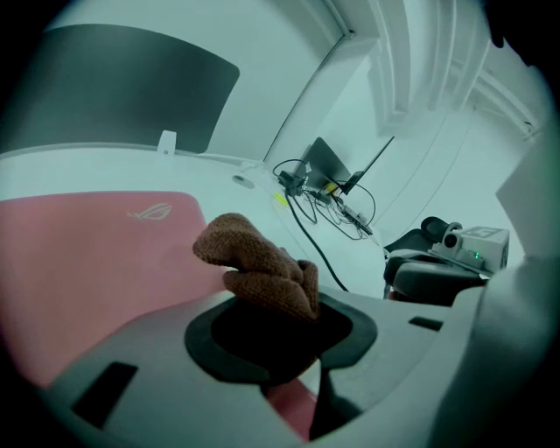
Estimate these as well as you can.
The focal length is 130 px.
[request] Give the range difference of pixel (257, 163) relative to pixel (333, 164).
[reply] roughly -41.9 centimetres
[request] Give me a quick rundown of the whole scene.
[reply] A fisheye wrist view shows a brown, bunched-up fabric item at the gripper, over a white table. A reddish-pink panel with a logo is on the left, with a dark panel behind it. Farther back are tangled black cables, a laptop-like device and some other equipment in a white room.
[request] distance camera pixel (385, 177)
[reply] roughly 116.9 centimetres
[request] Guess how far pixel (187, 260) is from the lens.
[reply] roughly 11.9 centimetres
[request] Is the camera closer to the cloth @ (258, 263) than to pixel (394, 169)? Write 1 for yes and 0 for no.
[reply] 1
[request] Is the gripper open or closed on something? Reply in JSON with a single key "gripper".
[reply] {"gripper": "closed on something"}
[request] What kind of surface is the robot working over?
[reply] A white tabletop
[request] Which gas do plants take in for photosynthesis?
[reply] Carbon dioxide
